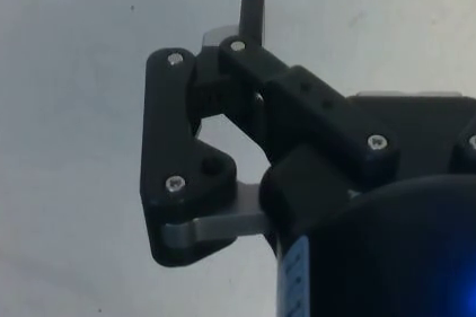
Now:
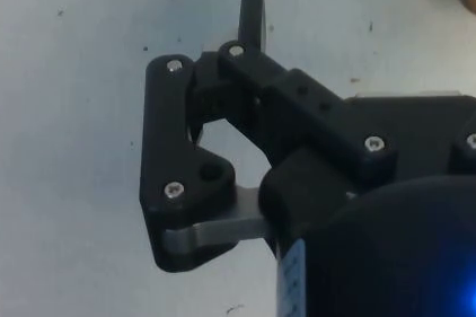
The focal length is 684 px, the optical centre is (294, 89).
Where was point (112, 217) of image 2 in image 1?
[113, 86]
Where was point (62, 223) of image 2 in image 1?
[66, 93]
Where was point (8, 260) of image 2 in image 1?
[12, 132]
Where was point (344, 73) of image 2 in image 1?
out of view
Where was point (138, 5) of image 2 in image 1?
out of view
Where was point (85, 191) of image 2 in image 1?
[88, 59]
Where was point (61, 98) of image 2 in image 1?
out of view
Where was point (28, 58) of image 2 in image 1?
out of view
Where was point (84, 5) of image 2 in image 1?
out of view
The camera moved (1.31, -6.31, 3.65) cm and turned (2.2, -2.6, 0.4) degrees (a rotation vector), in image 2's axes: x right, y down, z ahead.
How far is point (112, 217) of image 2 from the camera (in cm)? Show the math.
In image 1: (113, 86)
Lens distortion: small
With the camera's turn undone = (113, 86) rotated by (-2.2, 2.6, -0.4) degrees = (146, 113)
Shift in y = 113 − 217 = -104 px
Pixels from centre = 113 − 89 = 24 px
Depth = (focal length × move down − pixels from centre × move ahead) / shift = (684 × (-6.31) − 24 × 3.65) / (-104) = (-4316.04 − 87.6) / (-104) = -4403.64 / (-104) = 42.3 cm
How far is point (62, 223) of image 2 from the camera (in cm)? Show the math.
In image 1: (66, 93)
Lens distortion: small
With the camera's turn undone = (66, 93) rotated by (-2.2, 2.6, -0.4) degrees = (100, 121)
Shift in y = 121 − 223 = -102 px
Pixels from centre = 121 − 89 = 32 px
Depth = (focal length × move down − pixels from centre × move ahead) / shift = (684 × (-6.31) − 32 × 3.65) / (-102) = (-4316.04 − 116.8) / (-102) = -4432.84 / (-102) = 43.5 cm
